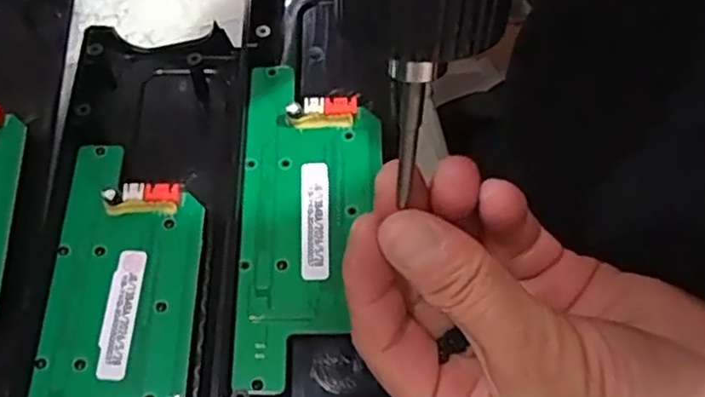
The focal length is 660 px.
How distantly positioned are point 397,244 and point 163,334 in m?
0.110

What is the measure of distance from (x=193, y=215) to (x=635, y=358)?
16.1 cm

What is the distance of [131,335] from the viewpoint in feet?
0.742

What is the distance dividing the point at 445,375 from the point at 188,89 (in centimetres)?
17.4

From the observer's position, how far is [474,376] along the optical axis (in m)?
0.183

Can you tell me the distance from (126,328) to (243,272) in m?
0.047

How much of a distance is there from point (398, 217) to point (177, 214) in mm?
119

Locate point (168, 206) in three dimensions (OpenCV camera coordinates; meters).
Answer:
(-0.072, 0.003, 0.250)

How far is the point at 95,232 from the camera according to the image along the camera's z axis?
24.5cm

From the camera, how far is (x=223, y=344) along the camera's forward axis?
9.00 inches

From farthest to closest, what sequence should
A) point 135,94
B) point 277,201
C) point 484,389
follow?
point 135,94
point 277,201
point 484,389

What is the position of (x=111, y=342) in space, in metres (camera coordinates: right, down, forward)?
(-0.086, 0.051, 0.224)

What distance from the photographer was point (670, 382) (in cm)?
15.4

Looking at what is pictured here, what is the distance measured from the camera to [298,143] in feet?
0.880

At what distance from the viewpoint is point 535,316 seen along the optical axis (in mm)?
161

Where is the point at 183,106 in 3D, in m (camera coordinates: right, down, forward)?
(-0.074, -0.039, 0.285)

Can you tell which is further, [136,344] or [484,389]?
[136,344]

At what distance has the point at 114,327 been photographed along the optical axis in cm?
22.7

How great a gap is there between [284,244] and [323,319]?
0.033 metres

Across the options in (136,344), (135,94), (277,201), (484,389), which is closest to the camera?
(484,389)

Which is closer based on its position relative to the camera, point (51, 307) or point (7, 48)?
point (51, 307)

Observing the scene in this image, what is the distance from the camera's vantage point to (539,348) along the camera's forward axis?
15.8cm

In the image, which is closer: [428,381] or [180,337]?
[428,381]
